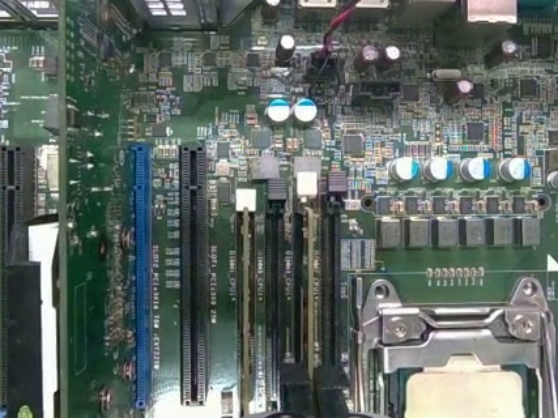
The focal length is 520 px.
### Guess how far the point at [460, 191] is from the lens. Tell me briefly.
Around 19.2 cm.

### How far is the point at [288, 359] from where the picture was taken? Tell me briefly.
Somewhere near 18.4 cm.

### Could you estimate how far the point at [292, 22] is from the camera? Tell me briefly.
18.6 cm, roughly.

